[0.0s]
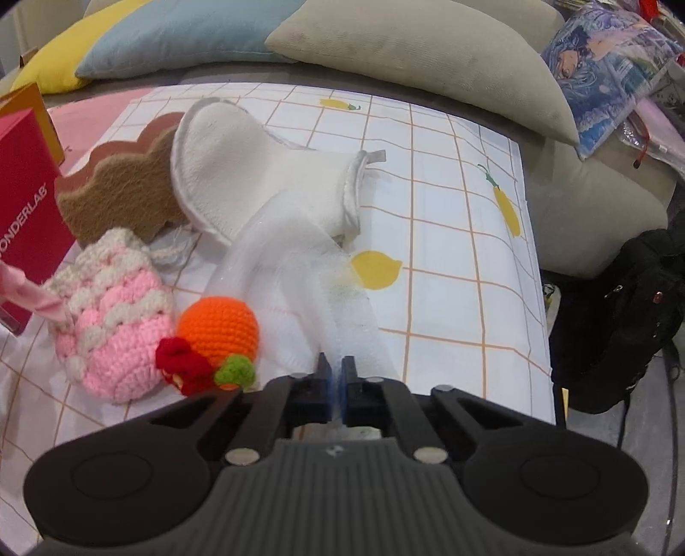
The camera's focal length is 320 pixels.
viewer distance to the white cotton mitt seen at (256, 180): 21.5 cm
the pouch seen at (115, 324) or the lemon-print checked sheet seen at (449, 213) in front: the pouch
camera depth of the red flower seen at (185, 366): 12.3 cm
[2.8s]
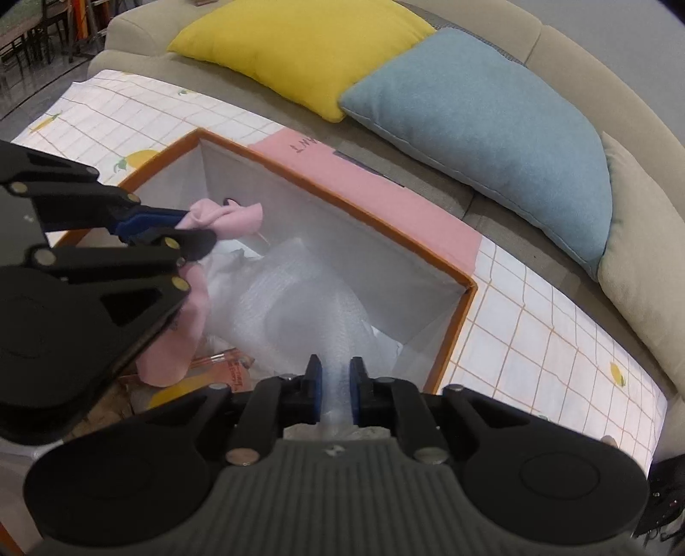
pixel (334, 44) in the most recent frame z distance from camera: 36.6 cm
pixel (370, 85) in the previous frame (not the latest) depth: 36.9 cm
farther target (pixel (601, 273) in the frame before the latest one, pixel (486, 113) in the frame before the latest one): pixel (601, 273) in the frame before the latest one
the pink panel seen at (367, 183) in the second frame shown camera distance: 35.7 cm
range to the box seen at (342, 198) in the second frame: 18.1 cm
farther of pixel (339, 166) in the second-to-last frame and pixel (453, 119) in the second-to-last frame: pixel (453, 119) in the second-to-last frame
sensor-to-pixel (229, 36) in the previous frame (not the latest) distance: 33.5 cm
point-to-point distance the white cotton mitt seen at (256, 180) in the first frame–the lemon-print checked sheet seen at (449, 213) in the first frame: 15.1 cm
